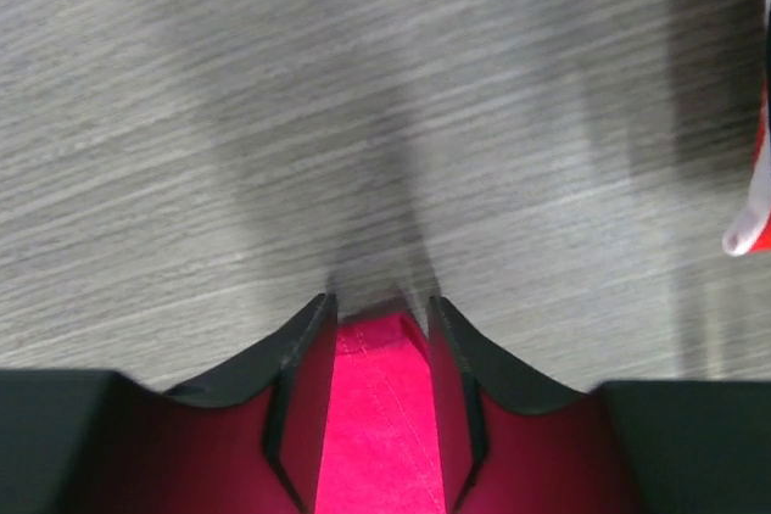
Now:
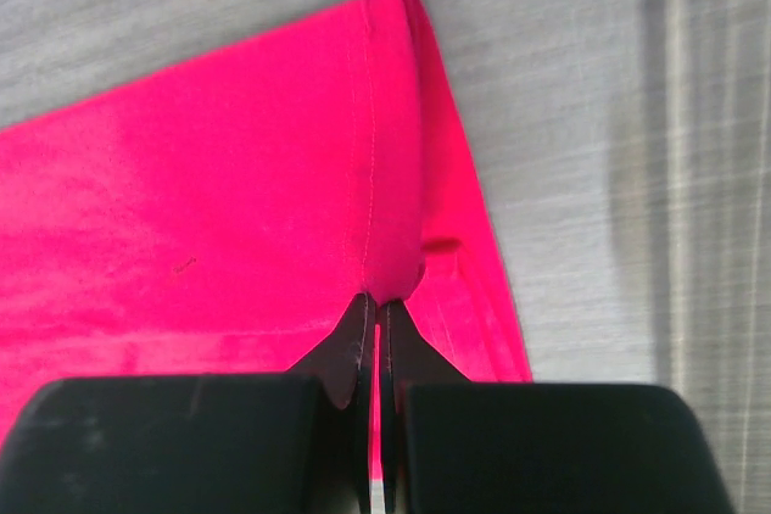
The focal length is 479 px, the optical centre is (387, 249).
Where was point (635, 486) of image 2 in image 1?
on the gripper
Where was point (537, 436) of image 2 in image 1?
on the gripper
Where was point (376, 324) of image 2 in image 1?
on the gripper
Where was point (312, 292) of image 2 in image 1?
out of view
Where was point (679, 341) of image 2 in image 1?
out of view
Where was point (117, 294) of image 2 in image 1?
out of view
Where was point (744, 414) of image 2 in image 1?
out of view
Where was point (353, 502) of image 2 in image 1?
on the gripper
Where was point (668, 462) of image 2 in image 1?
on the gripper
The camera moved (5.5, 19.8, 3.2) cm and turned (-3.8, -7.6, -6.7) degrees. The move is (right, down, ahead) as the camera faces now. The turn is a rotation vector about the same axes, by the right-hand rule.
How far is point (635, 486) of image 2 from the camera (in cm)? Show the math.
Same point in image 1: it moves with the camera, so can't triangulate
Depth ~ 3.0 cm
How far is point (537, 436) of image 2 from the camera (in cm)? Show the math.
Same point in image 1: it moves with the camera, so can't triangulate
Depth ~ 3.2 cm
